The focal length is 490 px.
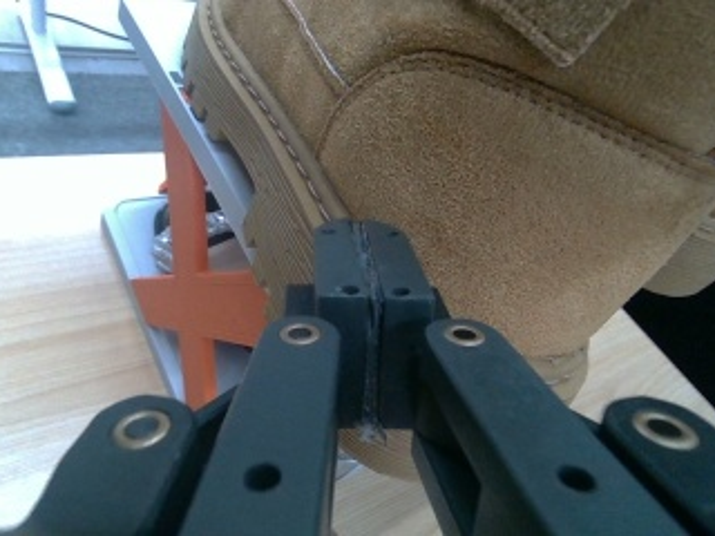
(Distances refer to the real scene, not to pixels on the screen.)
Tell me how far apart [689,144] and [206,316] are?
0.189 meters

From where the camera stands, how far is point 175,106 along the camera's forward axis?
20.5cm

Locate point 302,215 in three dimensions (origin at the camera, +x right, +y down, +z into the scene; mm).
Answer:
(-18, -17, 152)

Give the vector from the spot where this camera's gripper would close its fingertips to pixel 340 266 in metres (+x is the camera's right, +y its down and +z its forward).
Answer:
(-0.005, -0.002, -0.018)

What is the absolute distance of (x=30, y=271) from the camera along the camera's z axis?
0.304 m

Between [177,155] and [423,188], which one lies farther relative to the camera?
[177,155]

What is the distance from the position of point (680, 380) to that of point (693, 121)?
546mm

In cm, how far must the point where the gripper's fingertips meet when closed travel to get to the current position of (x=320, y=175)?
5.4

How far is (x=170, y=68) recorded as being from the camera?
214 millimetres

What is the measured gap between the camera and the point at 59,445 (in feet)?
0.824

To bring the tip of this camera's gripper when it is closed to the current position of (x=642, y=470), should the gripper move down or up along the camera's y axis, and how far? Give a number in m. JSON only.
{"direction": "down", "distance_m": 0.021}

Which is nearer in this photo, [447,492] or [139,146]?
[447,492]

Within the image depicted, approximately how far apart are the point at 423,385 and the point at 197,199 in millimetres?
164

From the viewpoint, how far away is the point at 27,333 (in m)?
0.279

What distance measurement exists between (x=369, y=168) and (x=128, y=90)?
5.101ft

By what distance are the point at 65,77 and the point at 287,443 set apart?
1.586 metres

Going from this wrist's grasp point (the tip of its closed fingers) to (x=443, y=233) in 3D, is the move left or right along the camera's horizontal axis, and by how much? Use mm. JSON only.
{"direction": "right", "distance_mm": 21}

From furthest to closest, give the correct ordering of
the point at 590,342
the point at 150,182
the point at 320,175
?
the point at 590,342, the point at 150,182, the point at 320,175

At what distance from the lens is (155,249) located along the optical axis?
0.323 meters

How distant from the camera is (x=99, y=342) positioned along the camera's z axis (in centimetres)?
29.5

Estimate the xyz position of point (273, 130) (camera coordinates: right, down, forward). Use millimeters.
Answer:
(-29, -47, 165)

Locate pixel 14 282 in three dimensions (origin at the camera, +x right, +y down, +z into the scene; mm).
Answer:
(-220, 9, 294)

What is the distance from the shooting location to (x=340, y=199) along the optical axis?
5.96 inches

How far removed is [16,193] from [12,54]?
133.2 cm

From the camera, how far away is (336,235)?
11.0 cm

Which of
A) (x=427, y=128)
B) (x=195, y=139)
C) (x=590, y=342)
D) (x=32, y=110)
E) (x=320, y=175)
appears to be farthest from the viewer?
(x=32, y=110)

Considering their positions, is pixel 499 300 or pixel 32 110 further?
pixel 32 110
